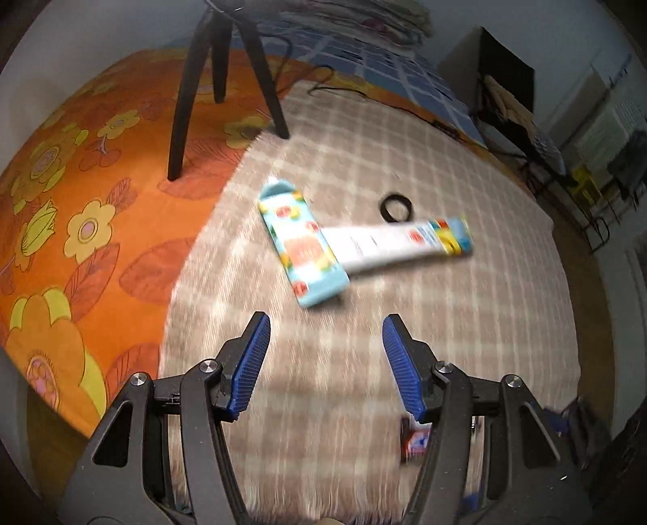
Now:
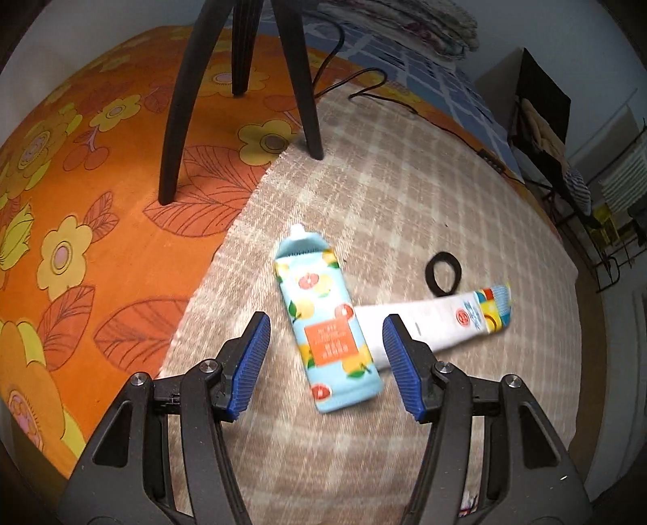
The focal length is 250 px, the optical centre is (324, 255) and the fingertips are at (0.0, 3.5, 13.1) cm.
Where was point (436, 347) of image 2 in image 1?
[394, 257]
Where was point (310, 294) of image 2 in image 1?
[285, 219]
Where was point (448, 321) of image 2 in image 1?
[403, 239]
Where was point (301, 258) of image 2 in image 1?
[276, 197]
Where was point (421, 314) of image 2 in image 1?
[378, 235]
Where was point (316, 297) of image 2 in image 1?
[290, 221]
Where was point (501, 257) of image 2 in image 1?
[457, 202]
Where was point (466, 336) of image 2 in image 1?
[421, 251]
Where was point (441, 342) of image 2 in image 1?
[398, 252]
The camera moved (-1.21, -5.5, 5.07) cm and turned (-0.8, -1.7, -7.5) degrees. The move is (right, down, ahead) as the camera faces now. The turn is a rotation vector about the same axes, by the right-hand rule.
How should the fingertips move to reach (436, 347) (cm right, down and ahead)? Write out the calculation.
In image 1: (394, 257)
Lens distortion: too large to triangulate
Depth by eye ≈ 14.8 cm
Right of the camera ≈ 7.6 cm
Down from the camera ≈ 6.2 cm
Offset = (right, down, depth) − fingertips = (7.6, 6.2, 14.8) − (0.0, 3.5, 13.1) = (7.6, 2.7, 1.7) cm
Between the fingers? no
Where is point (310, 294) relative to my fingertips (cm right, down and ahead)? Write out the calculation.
In image 1: (285, 219)
Lens distortion: small
With the camera's turn undone = (285, 219) rotated by (0.8, 1.7, 7.5) degrees = (298, 211)
Shift in y = 211 − 294 = -83 px
Pixels from centre = 211 − 255 = -44 px
Depth = (focal length × move down − pixels from centre × move ahead) ÷ shift = (250 × (-5.5) − (-44) × 5.07) ÷ (-83) = (-1375 − (-223.08)) ÷ (-83) = -1151.92 ÷ (-83) = 13.9 cm
Right of the camera = (x − centre x) × depth ÷ focal length = (310 − 324) × 13.9 ÷ 250 = -0.8 cm
Down from the camera = (y − centre y) × depth ÷ focal length = (294 − 255) × 13.9 ÷ 250 = 2.2 cm
Offset = (right, down, depth) − fingertips = (-0.8, 2.2, 13.9) − (0.0, 3.5, 13.1) = (-0.8, -1.3, 0.8) cm
Between the fingers? maybe
